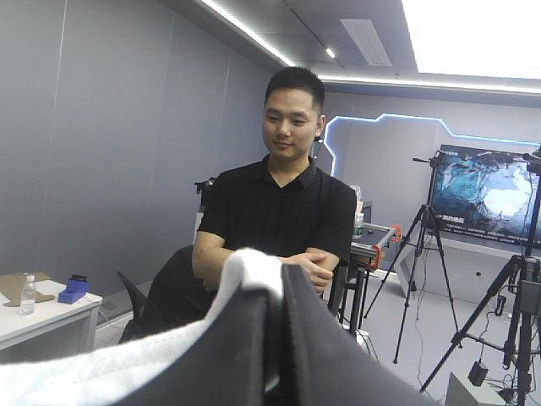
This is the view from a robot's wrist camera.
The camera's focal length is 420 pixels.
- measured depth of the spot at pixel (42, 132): 2.524 m
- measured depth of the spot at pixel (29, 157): 2.480 m
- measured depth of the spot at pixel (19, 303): 2.124 m
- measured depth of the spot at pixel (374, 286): 4.608 m
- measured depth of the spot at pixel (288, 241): 1.171 m
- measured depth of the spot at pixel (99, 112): 2.863 m
